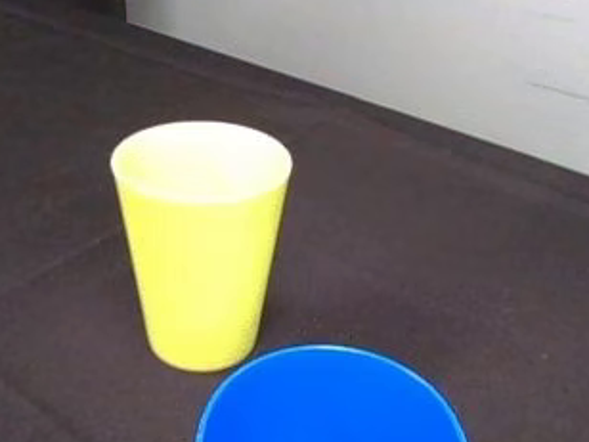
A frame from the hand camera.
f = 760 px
Operator: how long is the yellow-green cup
Round it.
Robot: 9 cm.
Operator: how wide would u say the yellow-green cup is
Round it.
Robot: 5 cm.
Operator: Say the depth of the yellow-green cup. Round it.
Robot: 25 cm.
